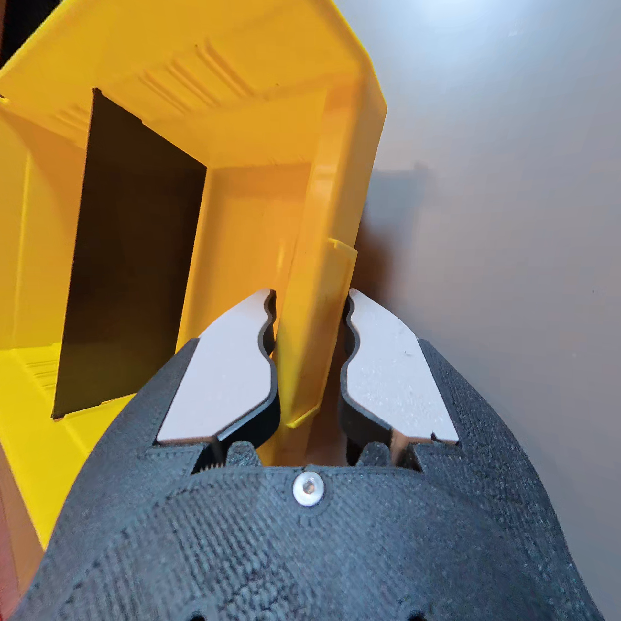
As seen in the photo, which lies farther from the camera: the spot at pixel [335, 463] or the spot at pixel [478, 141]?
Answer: It would be the spot at pixel [335, 463].
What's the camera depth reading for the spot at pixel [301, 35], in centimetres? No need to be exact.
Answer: Approximately 8cm.
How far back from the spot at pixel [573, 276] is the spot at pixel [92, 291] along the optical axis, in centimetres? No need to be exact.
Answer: About 6cm.
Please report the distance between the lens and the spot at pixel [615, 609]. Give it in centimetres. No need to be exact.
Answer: 9cm, roughly.
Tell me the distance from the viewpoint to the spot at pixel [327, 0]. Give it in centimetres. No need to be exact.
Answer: Its depth is about 7cm.
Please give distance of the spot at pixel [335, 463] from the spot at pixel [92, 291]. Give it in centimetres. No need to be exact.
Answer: That's roughly 18cm.
